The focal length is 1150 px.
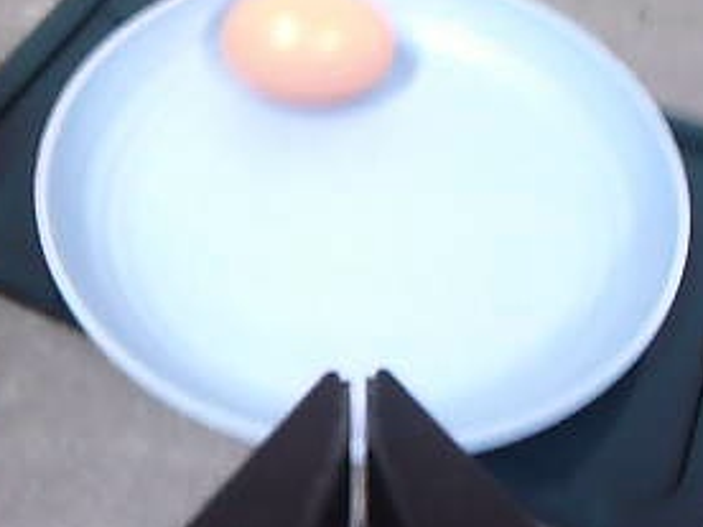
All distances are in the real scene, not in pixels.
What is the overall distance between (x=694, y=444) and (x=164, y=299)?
6.24 inches

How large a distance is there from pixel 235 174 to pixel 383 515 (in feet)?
0.936

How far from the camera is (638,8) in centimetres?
44.9

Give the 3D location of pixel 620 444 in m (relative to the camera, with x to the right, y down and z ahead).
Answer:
(0.076, 0.051, 0.336)

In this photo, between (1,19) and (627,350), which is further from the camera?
(1,19)

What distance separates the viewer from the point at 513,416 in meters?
0.316

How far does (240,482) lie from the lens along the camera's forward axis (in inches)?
3.90

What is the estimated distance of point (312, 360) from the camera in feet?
1.120

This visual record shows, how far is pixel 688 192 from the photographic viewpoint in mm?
391

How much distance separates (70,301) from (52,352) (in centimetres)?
3.3

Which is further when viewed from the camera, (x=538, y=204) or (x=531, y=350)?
(x=538, y=204)

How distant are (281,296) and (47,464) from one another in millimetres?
81

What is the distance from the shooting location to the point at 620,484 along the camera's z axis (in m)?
0.329

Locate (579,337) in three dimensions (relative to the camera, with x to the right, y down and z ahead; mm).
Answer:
(67, 21, 343)

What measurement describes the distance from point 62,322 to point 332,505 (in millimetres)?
269

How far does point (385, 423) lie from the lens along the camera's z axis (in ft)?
0.366

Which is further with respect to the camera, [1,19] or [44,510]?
[1,19]

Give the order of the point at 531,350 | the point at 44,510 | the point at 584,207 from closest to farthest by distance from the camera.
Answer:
1. the point at 44,510
2. the point at 531,350
3. the point at 584,207

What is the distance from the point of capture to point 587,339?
1.116 feet

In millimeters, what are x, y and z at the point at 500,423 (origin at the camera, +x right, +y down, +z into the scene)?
(40, 42, 313)

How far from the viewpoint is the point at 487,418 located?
1.047 feet

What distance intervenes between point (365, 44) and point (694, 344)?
0.456 ft

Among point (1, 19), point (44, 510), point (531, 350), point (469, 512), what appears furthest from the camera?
point (1, 19)
